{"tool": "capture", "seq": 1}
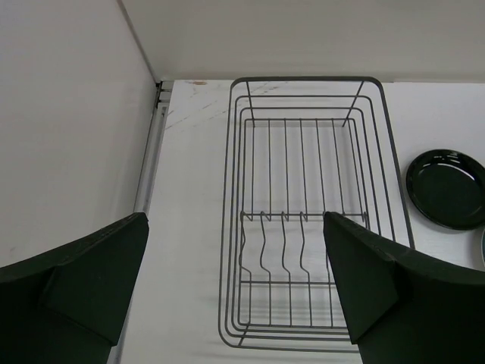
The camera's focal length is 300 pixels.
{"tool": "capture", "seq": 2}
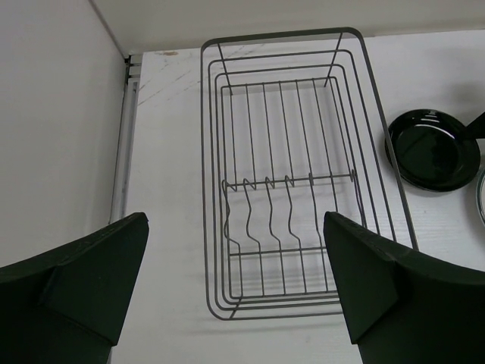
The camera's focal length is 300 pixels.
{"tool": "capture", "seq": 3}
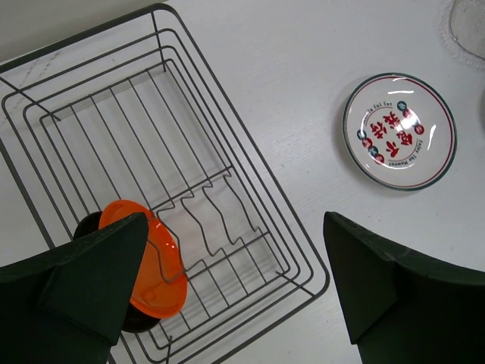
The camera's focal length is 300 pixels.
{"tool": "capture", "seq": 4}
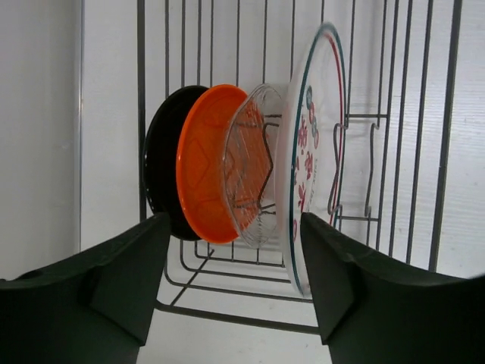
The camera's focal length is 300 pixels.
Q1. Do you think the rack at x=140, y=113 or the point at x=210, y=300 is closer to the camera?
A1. the rack at x=140, y=113

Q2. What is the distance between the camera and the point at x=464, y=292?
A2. about 45 millimeters

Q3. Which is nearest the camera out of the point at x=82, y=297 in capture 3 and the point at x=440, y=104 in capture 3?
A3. the point at x=82, y=297 in capture 3

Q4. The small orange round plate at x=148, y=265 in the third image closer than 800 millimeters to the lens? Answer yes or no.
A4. yes

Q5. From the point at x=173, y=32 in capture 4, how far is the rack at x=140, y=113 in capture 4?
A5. about 153 millimeters

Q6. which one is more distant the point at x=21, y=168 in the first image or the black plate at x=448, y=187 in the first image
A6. the black plate at x=448, y=187 in the first image

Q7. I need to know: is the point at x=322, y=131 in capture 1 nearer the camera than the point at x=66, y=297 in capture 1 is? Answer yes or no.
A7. no

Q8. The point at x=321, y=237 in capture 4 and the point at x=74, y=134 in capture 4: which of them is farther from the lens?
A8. the point at x=74, y=134 in capture 4

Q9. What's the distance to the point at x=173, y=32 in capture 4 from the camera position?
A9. about 361 millimeters

